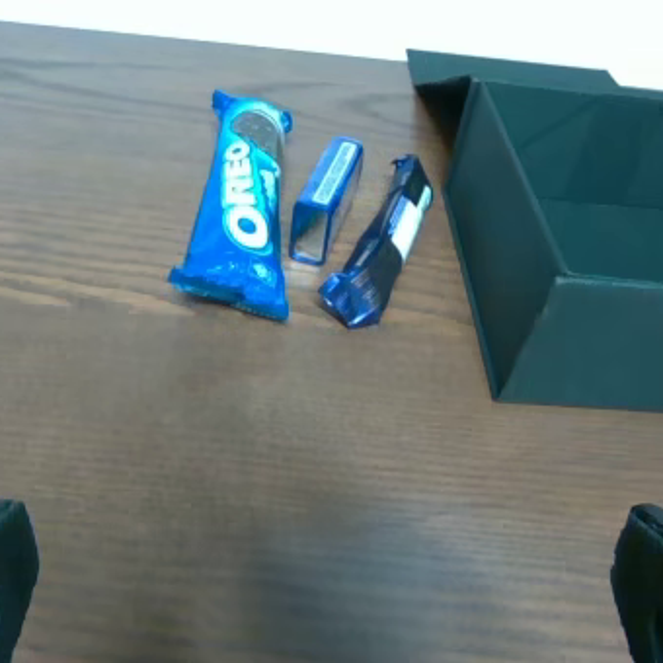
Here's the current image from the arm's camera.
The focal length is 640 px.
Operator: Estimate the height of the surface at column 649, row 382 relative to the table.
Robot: 2.5 cm
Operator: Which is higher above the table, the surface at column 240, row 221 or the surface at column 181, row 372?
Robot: the surface at column 240, row 221
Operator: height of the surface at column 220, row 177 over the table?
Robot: 4.0 cm
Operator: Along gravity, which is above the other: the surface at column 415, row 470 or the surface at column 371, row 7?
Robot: the surface at column 371, row 7
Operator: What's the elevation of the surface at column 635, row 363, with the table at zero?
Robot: 3.7 cm
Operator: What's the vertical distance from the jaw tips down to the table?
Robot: 14.1 cm
